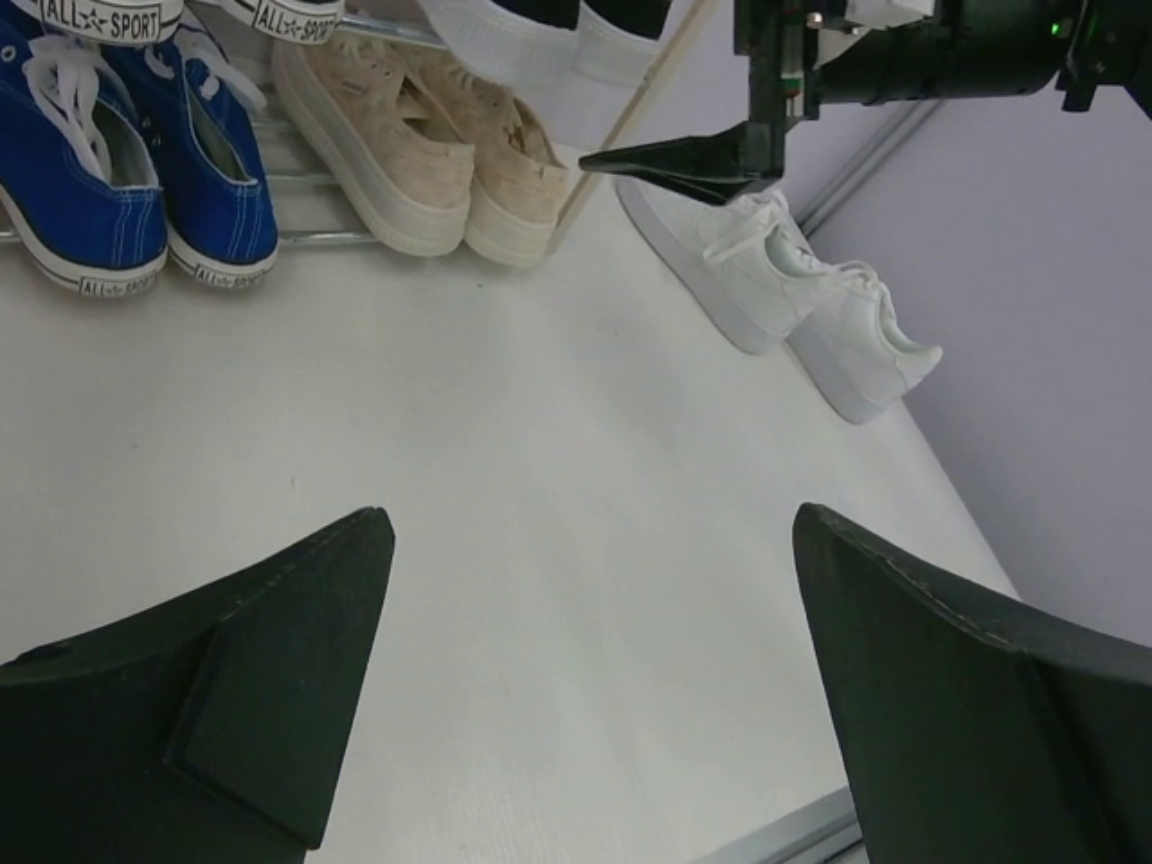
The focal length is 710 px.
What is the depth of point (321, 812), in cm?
11.2
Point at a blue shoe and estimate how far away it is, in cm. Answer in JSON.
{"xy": [193, 98], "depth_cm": 41.8}
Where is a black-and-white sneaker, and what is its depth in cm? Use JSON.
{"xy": [513, 44], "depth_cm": 39.0}
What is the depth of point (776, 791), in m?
0.48
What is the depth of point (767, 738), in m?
0.50
